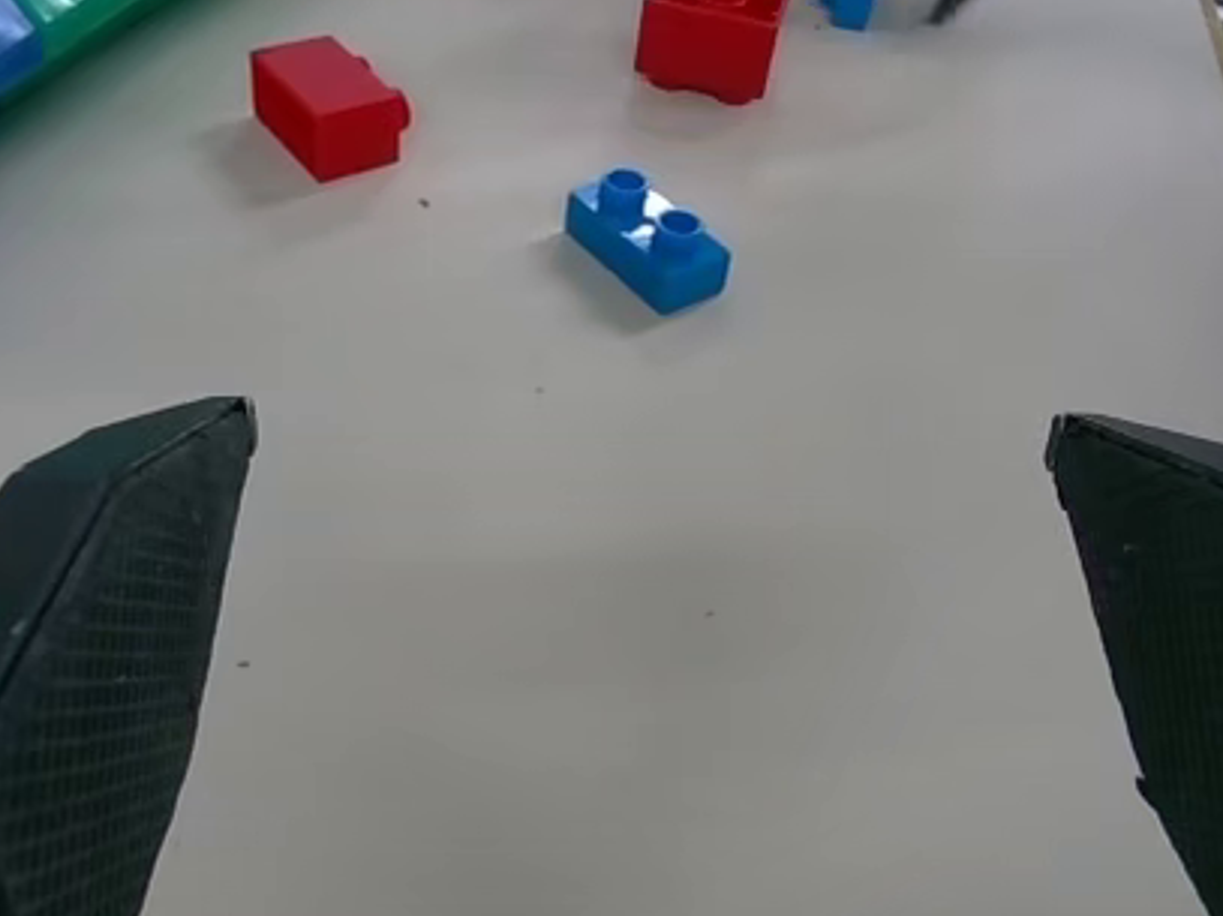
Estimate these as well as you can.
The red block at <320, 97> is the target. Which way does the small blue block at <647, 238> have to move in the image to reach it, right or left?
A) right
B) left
B) left
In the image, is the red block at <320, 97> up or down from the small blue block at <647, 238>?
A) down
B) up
B) up
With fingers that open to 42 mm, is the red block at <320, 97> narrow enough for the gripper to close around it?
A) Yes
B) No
A) Yes
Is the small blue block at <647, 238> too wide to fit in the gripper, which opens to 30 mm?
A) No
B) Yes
A) No
